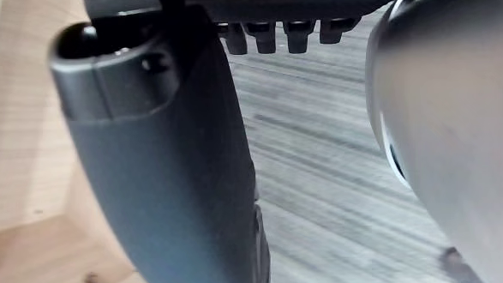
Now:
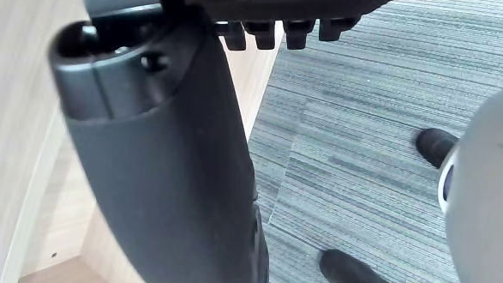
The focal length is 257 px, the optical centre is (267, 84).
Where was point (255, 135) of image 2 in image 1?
hidden
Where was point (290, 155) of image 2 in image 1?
hidden
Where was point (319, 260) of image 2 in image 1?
hidden
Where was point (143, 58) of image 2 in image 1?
on the gripper
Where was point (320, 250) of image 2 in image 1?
hidden
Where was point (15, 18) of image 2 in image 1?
out of view
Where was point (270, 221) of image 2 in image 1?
hidden
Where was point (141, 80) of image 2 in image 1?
on the gripper
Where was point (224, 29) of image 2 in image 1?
on the gripper
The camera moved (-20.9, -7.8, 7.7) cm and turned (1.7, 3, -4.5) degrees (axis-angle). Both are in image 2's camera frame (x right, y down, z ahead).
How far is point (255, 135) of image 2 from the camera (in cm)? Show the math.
In image 1: hidden, so can't triangulate
Depth ≈ 65.8 cm
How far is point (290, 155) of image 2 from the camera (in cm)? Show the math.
In image 1: hidden, so can't triangulate
Depth ≈ 61.9 cm
